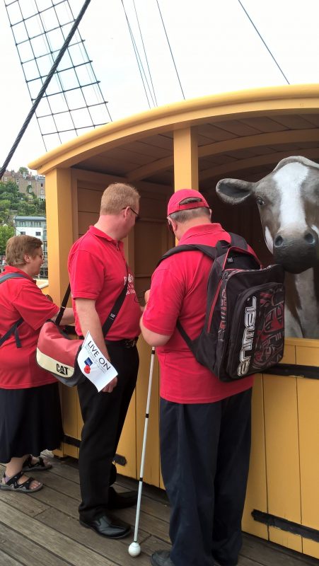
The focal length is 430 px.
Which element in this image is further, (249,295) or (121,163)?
(121,163)

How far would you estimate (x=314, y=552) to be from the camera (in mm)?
2072

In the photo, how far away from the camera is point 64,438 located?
3307mm

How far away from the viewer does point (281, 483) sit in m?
2.17

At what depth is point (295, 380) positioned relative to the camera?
6.96 feet

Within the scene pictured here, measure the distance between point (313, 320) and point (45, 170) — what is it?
234cm

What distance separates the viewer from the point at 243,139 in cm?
308

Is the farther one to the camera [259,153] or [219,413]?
[259,153]

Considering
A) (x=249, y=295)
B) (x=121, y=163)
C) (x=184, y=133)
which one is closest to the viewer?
(x=249, y=295)

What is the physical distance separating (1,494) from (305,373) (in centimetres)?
211

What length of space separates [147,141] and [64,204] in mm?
848

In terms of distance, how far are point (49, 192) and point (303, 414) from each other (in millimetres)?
2519

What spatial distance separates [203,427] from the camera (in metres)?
1.79

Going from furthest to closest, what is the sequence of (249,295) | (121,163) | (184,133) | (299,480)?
(121,163)
(184,133)
(299,480)
(249,295)

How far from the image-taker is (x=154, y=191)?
4449 mm

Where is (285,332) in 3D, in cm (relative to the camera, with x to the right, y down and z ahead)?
(84, 33, 284)

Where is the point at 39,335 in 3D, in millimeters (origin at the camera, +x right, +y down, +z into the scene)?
(-751, 325, 2676)

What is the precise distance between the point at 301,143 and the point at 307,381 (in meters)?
2.30

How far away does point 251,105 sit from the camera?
2312mm

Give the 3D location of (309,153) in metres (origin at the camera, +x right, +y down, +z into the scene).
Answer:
(1.34, -1.16, 3.84)

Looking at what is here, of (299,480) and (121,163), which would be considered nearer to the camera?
(299,480)

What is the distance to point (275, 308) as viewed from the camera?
182 centimetres

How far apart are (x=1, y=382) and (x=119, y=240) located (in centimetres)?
129
